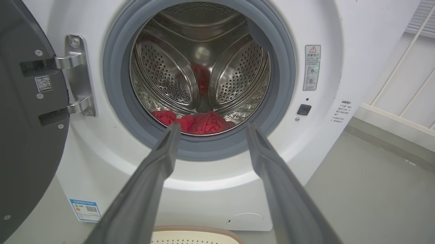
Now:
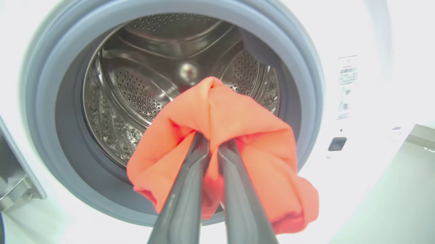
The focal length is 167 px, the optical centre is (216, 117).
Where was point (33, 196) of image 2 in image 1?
[89, 113]
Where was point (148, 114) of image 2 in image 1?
[162, 85]
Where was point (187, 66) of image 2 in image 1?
[202, 49]
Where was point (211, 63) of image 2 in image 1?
[222, 49]
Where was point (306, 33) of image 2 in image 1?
[286, 26]
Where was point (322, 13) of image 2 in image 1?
[297, 15]
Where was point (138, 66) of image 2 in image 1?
[161, 43]
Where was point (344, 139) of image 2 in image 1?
[309, 106]
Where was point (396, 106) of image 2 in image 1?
[344, 84]
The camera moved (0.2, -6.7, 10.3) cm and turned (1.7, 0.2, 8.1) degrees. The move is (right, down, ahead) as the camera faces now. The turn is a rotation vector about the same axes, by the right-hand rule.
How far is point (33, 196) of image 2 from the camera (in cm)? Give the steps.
Match in image 1: (89, 113)
Lens distortion: too large to triangulate
Estimated depth ≈ 20.6 cm
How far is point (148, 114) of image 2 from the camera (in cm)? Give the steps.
Match in image 1: (162, 85)
Lens distortion: small
Without the rotation = (162, 85) rotated by (-1.7, -0.2, -8.1) degrees = (158, 98)
Parallax in y = 98 - 114 = -16 px
Pixels from centre = 98 - 117 = -19 px
Depth = (focal length · move down - pixels from centre · move ahead) / parallax = (167 · (-6.7) - (-19) · 10.3) / (-16) = (-1118.9 - (-195.7)) / (-16) = -923.2 / (-16) = 57.7 cm
